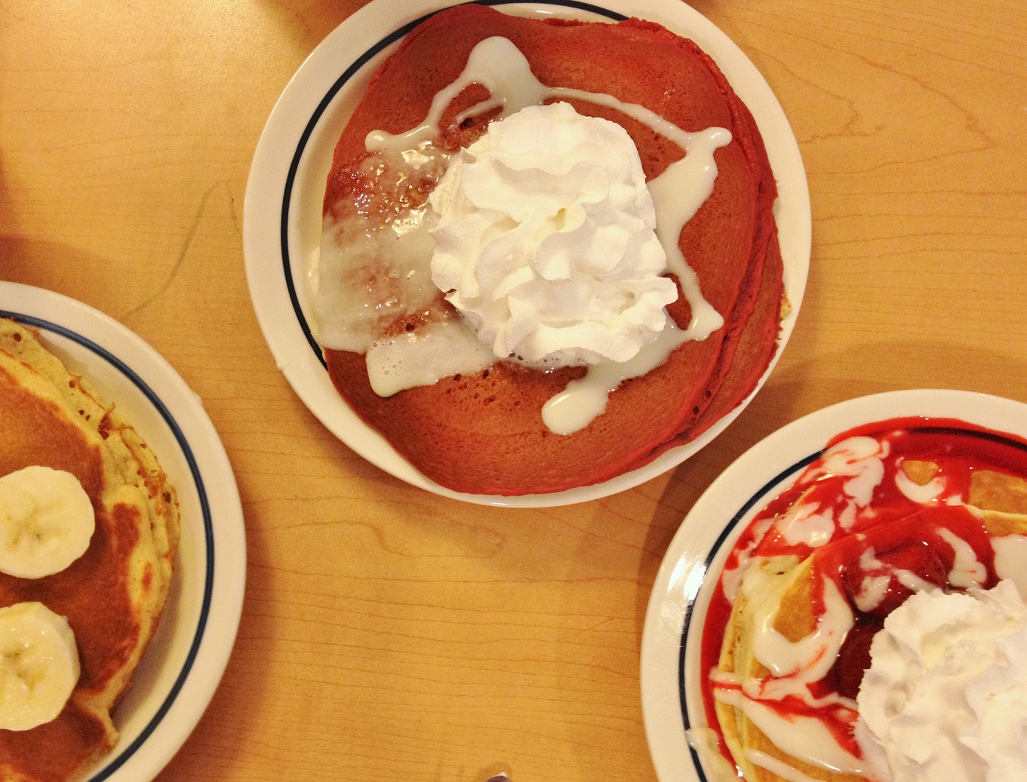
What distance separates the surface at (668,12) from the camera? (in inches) ~17.2in
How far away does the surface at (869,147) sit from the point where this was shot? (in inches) ~18.4in
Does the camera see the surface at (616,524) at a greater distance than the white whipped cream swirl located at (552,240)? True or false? true
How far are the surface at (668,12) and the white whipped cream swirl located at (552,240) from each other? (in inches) ~5.5in
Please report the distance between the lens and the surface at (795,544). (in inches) ~17.0in
